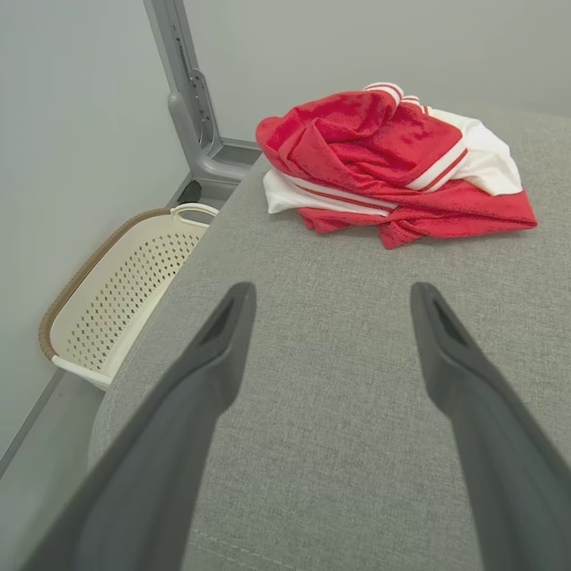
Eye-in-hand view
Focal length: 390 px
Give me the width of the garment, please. 12.1cm
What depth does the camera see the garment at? 30.5cm
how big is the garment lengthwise 20.7cm
